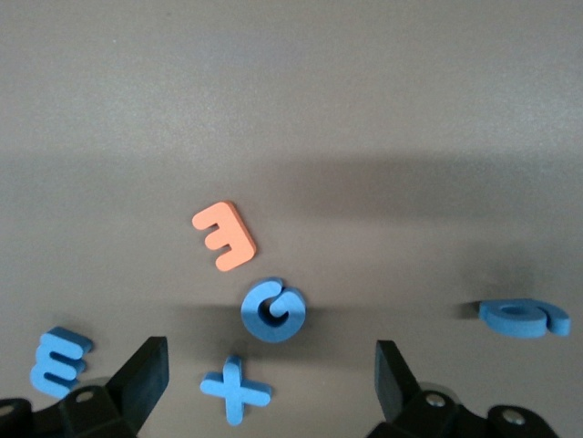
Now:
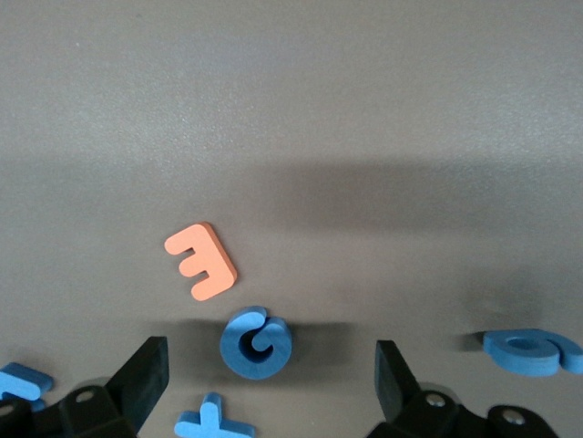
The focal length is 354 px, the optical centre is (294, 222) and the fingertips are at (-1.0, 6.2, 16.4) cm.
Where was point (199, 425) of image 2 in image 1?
[222, 383]
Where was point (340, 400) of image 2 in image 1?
[349, 362]
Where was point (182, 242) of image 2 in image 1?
[208, 218]
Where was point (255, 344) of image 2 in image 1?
[273, 311]
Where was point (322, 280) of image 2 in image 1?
[333, 254]
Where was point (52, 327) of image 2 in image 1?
[91, 295]
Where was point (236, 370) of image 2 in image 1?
[255, 334]
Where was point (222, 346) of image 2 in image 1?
[243, 312]
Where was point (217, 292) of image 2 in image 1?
[238, 263]
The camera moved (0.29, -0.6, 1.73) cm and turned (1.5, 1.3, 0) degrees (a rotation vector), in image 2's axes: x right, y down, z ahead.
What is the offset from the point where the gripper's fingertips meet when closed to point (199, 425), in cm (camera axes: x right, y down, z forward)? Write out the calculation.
Same point in image 1: (222, 383)
Lens distortion: small
Without the rotation = (222, 383) rotated by (-1.5, -1.3, 0) degrees = (213, 395)
Shift in y = 395 - 425 = -30 px
Pixels from centre = 395 - 222 = 173 px
Depth = (focal length * move down - pixels from centre * move ahead) / shift = (354 * (-0.6) - 173 * 1.73) / (-30) = (-212.4 - 299.29) / (-30) = -511.69 / (-30) = 17.1 cm
Right of the camera = (x - centre x) * depth / focal length = (199 - 294) * 17.1 / 354 = -4.6 cm
Down from the camera = (y - centre y) * depth / focal length = (425 - 222) * 17.1 / 354 = 9.8 cm
Offset = (right, down, depth) - fingertips = (-4.6, 9.8, 17.1) - (-1.0, 6.2, 16.4) = (-3.6, 3.6, 0.7) cm
Between the fingers? no
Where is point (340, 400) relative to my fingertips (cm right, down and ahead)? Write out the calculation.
Same point in image 1: (349, 362)
Lens distortion: small
Without the rotation = (349, 362) rotated by (-1.5, -1.3, 0) degrees = (341, 372)
Shift in y = 372 - 400 = -28 px
Pixels from centre = 372 - 222 = 150 px
Depth = (focal length * move down - pixels from centre * move ahead) / shift = (354 * (-0.6) - 150 * 1.73) / (-28) = (-212.4 - 259.5) / (-28) = -471.9 / (-28) = 16.9 cm
Right of the camera = (x - centre x) * depth / focal length = (340 - 294) * 16.9 / 354 = 2.2 cm
Down from the camera = (y - centre y) * depth / focal length = (400 - 222) * 16.9 / 354 = 8.5 cm
Offset = (right, down, depth) - fingertips = (2.2, 8.5, 16.9) - (-1.0, 6.2, 16.4) = (3.2, 2.3, 0.5) cm
Between the fingers? no
